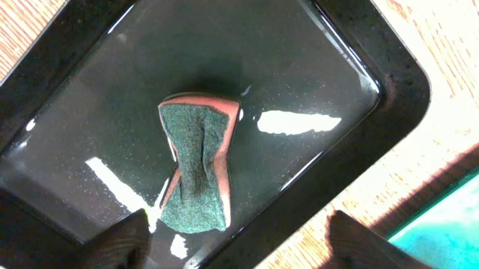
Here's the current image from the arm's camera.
If the robot picked up the sponge at (x=188, y=202), it would carry it to the black tray at (x=379, y=101) by moving it to the right in the frame.
Toward the sponge at (x=188, y=202), the black tray at (x=379, y=101) must move in the image in this vertical direction: down.
